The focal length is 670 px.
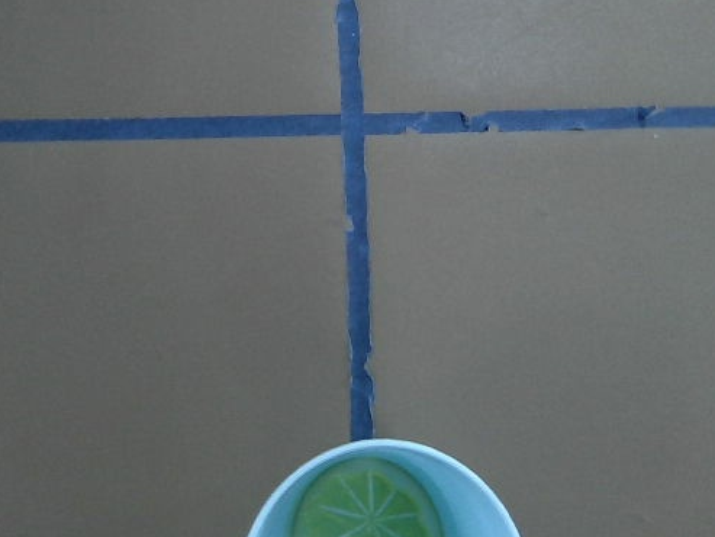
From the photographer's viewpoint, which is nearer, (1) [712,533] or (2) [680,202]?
(1) [712,533]

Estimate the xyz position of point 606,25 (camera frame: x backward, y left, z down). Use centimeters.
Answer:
(-30.0, -11.2, -10.9)

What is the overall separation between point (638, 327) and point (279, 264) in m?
0.149

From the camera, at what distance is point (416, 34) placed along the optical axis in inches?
11.59

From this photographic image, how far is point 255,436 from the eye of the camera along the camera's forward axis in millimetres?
262

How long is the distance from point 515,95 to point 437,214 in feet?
0.212

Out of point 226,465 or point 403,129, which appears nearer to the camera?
point 226,465

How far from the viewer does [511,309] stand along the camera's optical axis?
276mm

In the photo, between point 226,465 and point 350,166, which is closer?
point 226,465

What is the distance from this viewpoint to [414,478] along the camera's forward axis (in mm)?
252

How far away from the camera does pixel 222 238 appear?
274 millimetres

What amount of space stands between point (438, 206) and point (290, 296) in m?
0.072

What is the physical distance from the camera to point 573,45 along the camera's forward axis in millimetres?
298

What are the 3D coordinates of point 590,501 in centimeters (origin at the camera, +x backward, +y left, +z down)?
(-26.5, -9.0, 9.0)

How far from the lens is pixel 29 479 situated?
255 millimetres

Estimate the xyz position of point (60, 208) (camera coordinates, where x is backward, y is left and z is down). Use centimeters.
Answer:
(-27.3, 12.2, -2.5)

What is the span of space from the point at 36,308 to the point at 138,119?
0.088m

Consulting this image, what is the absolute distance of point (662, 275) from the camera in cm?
28.2

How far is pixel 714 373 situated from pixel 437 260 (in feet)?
0.396

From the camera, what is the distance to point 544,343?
10.81 inches
